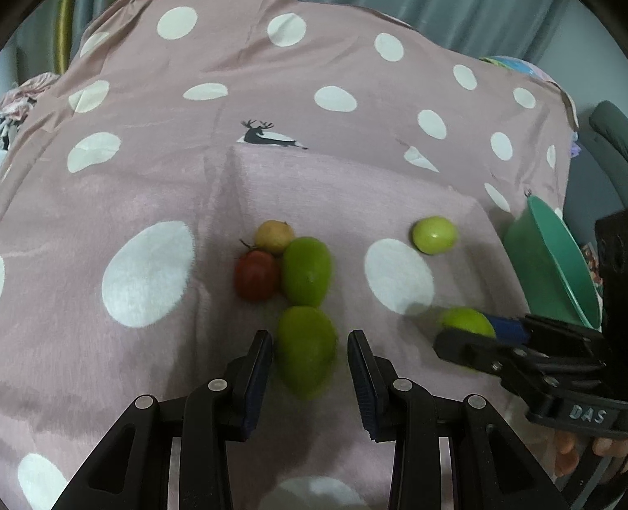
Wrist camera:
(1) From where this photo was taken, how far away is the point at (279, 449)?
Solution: Roughly 0.11 m.
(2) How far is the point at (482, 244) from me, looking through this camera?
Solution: Close to 0.23 m.
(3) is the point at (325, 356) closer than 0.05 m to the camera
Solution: no
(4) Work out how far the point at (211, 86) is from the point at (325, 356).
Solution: Approximately 0.40 m.
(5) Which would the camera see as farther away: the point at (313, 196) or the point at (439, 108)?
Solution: The point at (439, 108) sits farther back.
